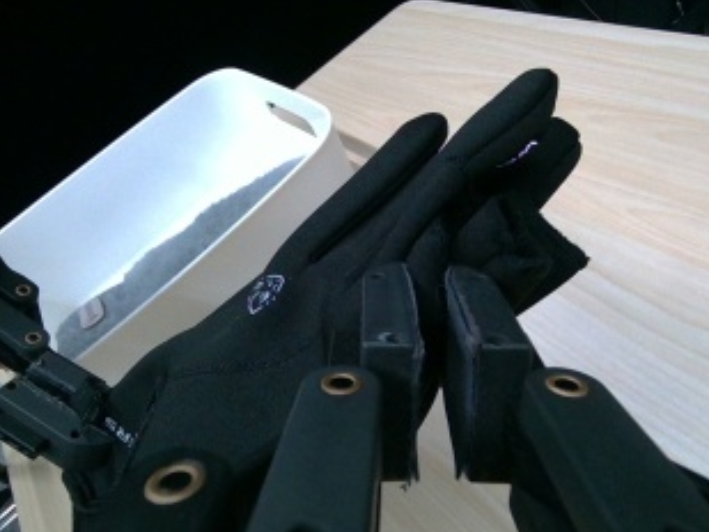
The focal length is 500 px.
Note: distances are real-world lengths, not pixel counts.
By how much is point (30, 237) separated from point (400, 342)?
1.420 ft

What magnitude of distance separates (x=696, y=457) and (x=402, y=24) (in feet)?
1.704

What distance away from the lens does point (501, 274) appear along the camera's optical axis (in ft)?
0.324

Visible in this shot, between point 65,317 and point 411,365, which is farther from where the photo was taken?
point 65,317

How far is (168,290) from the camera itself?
0.282 m

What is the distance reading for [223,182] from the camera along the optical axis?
1.583 ft

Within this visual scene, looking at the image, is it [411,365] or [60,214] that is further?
[60,214]

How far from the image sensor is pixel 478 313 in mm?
80

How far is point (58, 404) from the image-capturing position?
0.560 ft

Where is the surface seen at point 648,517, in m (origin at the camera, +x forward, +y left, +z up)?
(0.045, -0.027, -0.023)

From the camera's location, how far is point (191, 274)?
11.29 inches

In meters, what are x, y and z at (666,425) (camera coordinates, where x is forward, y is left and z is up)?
(0.231, -0.149, -0.076)

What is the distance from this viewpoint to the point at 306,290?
13.3 cm

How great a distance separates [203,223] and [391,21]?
0.330 m

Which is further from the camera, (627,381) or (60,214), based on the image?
(60,214)

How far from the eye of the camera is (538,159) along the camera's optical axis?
119mm

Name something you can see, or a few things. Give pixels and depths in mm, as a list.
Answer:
- glove (267, 335): 124 mm
- bin (173, 186): 461 mm

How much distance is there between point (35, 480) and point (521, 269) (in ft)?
1.317
